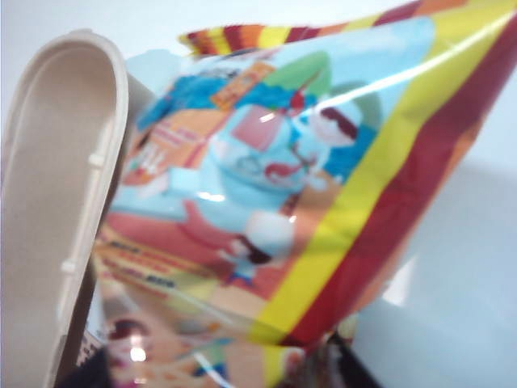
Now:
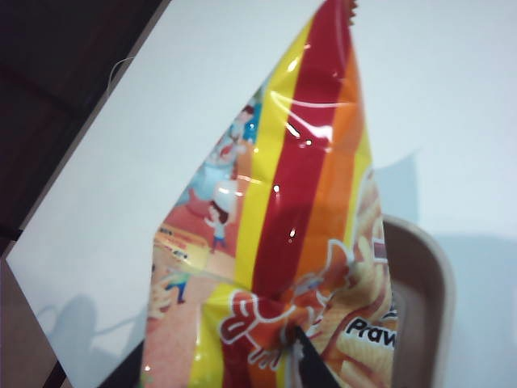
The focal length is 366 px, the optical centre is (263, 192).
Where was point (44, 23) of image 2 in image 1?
out of view
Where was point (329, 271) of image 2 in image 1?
moved
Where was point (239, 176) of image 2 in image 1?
moved
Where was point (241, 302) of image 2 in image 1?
moved
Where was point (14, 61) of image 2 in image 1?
out of view
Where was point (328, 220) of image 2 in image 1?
moved
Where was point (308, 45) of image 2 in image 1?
moved
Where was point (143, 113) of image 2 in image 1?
out of view
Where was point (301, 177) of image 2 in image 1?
moved
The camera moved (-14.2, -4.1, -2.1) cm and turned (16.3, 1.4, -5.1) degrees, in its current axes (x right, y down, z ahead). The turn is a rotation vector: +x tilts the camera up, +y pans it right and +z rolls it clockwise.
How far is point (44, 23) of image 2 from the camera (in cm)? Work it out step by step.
In image 1: out of view, so can't triangulate
Depth by eye ≈ 214.9 cm
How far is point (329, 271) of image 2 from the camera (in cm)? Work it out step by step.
In image 1: it moved, so can't triangulate
Depth by eye ≈ 8.9 cm
